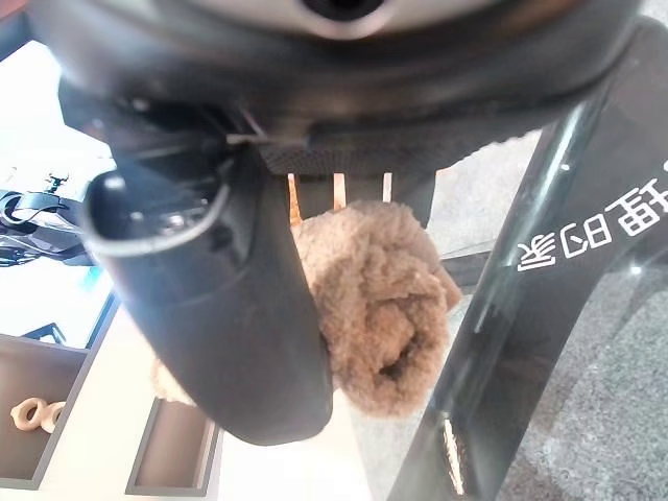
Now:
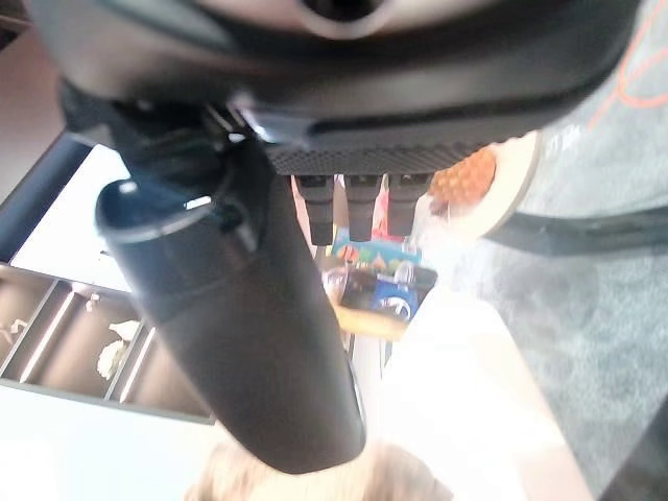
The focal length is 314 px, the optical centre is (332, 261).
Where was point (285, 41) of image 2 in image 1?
on the gripper
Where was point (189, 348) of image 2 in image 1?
on the gripper
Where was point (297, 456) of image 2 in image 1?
on the gripper
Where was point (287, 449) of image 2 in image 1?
on the gripper
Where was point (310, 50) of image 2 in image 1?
on the gripper
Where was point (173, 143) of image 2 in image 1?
on the gripper
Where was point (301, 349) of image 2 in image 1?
on the gripper
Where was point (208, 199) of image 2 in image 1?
moved
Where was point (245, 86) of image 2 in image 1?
on the gripper
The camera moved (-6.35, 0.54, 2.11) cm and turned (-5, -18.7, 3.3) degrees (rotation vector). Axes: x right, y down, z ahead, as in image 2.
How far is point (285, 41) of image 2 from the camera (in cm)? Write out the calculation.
Same point in image 1: it moves with the camera, so can't triangulate
Estimated depth ≈ 4.2 cm
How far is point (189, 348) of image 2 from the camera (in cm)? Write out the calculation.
Same point in image 1: it moves with the camera, so can't triangulate
Estimated depth ≈ 6.1 cm
